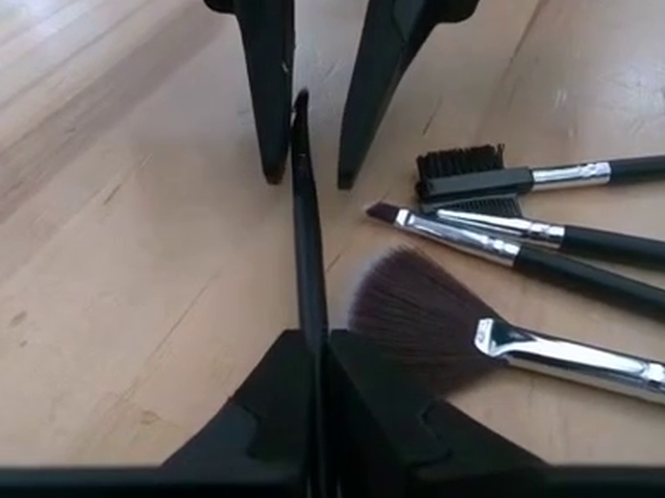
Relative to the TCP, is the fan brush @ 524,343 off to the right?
Yes

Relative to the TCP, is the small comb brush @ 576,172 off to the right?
Yes

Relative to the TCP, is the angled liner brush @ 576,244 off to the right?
Yes

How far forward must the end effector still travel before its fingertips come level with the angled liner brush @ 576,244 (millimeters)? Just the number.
31

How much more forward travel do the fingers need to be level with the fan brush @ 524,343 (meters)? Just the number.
0.006

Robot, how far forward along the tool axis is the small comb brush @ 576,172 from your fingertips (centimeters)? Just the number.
5.1

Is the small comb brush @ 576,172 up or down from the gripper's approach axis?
up

